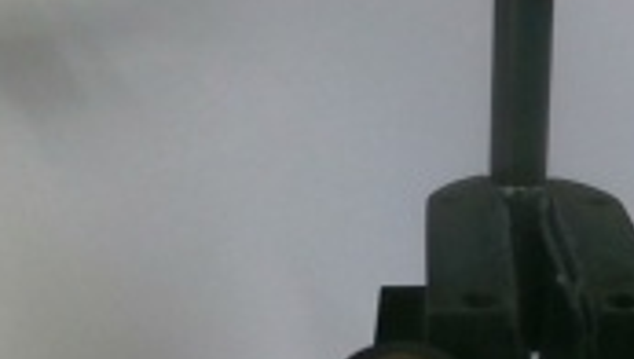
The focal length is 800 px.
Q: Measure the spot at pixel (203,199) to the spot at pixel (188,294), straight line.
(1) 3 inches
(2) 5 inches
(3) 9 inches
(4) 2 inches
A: 4
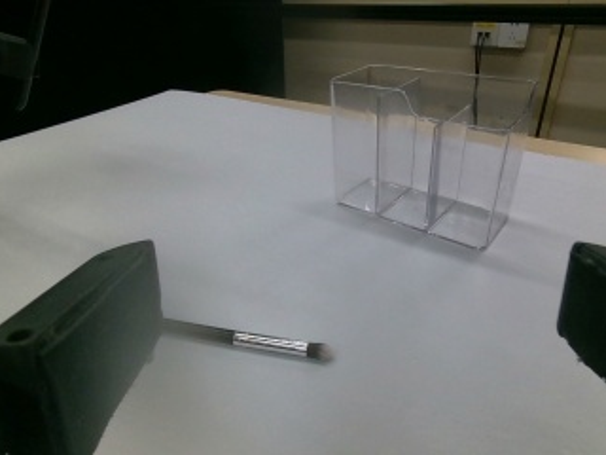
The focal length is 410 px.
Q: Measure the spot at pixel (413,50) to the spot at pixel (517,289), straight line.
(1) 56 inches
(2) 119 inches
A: 1
